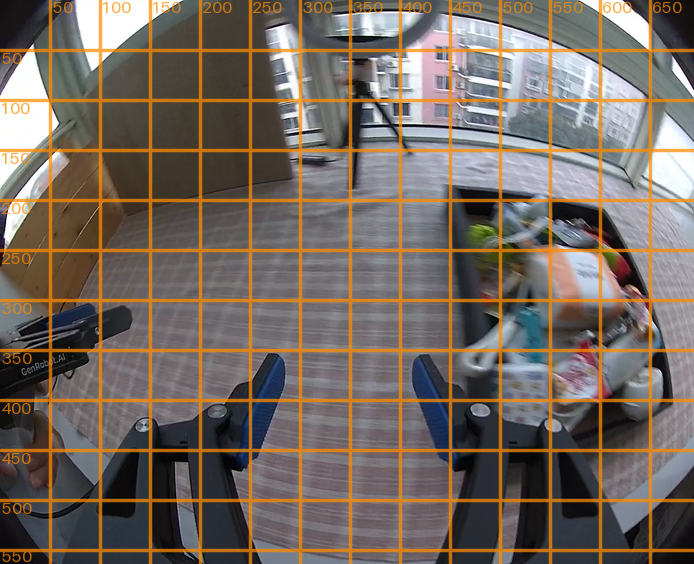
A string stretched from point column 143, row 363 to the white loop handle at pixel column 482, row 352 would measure 43.0 cm.
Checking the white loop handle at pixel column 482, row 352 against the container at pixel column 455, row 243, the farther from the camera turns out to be the container.
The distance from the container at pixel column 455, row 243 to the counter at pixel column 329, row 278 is 17.1 cm.
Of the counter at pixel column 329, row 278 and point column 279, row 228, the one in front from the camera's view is the counter at pixel column 329, row 278.
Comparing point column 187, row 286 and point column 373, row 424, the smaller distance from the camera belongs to point column 373, row 424.
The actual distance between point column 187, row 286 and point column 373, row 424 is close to 33.4 cm.
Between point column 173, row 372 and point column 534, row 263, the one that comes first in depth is point column 534, row 263.
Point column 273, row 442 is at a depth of 23.4 cm.
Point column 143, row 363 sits 29.9 cm from the camera.
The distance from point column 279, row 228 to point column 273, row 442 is 30.6 cm.
